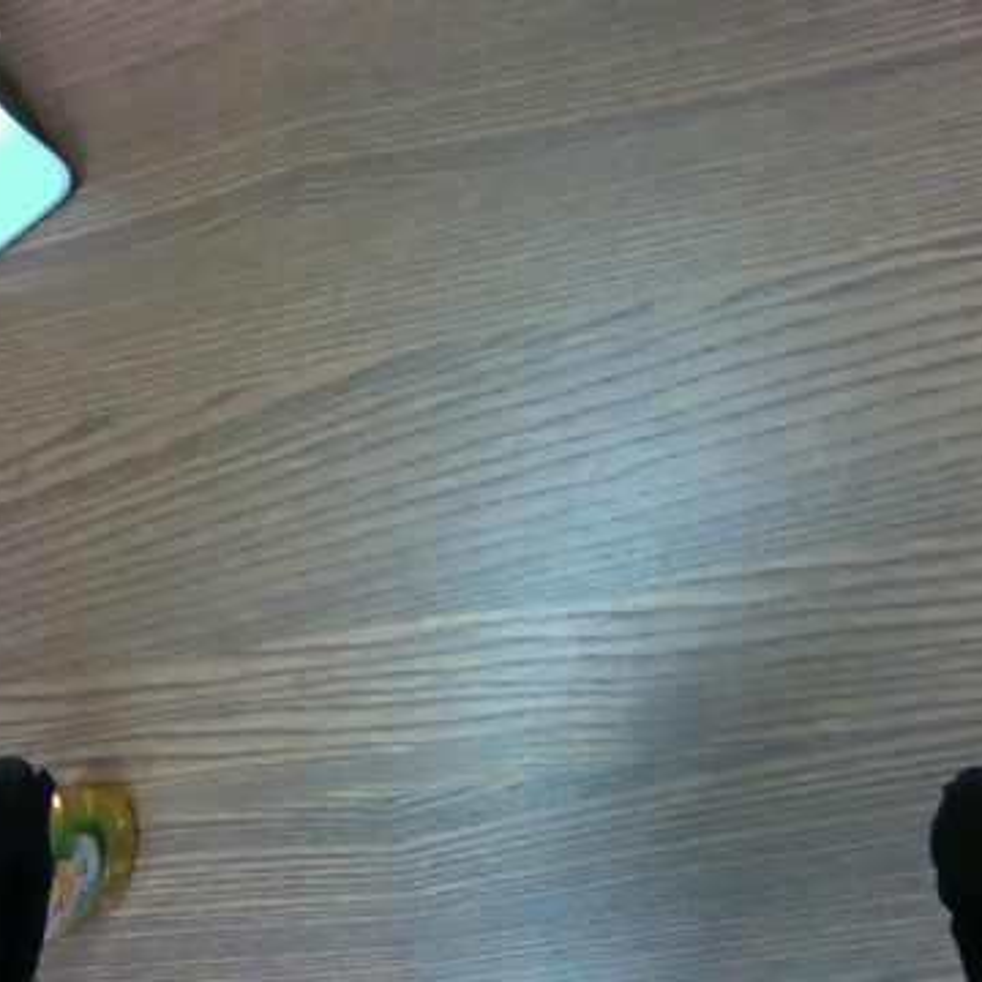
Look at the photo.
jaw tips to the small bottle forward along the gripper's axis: 214 mm
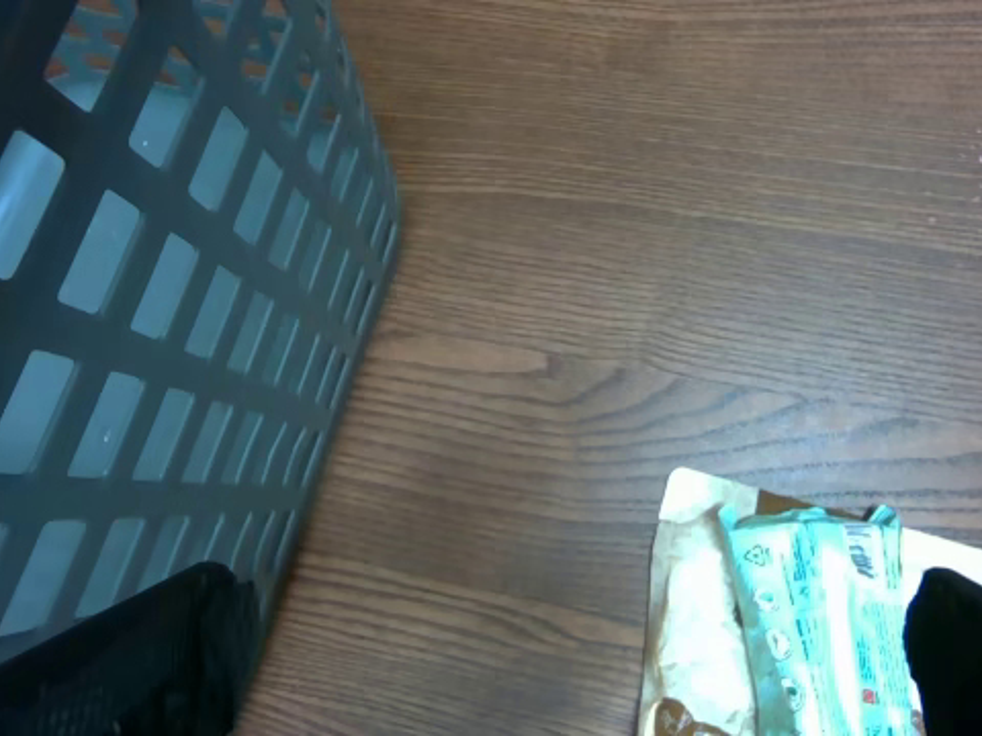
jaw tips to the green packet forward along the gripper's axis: 148 mm
